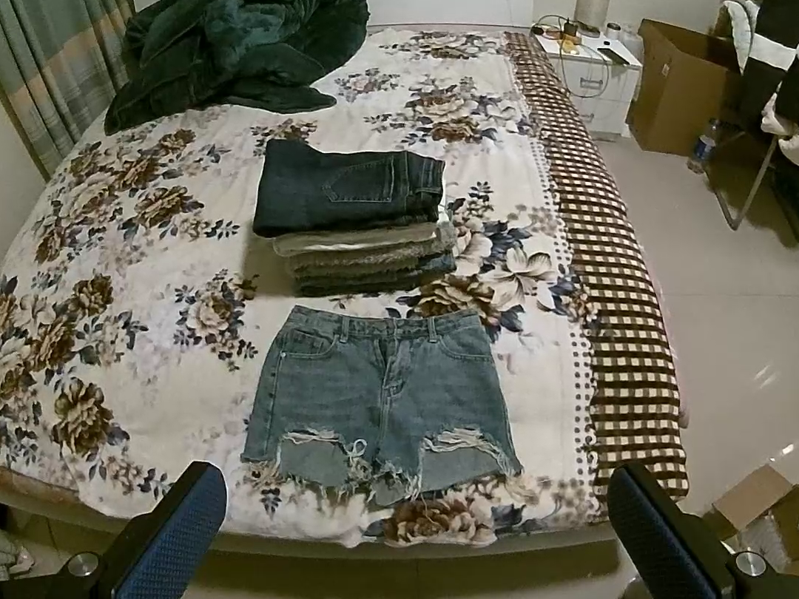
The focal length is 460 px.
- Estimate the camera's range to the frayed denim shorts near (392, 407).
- Estimated at 74.5 cm.
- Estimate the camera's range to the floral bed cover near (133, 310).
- Estimated at 85.0 cm.
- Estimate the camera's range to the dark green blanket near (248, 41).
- Estimated at 116.3 cm.
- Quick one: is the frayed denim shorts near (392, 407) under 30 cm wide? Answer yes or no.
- No
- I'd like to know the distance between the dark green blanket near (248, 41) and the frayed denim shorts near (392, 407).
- The distance is about 123.6 cm.
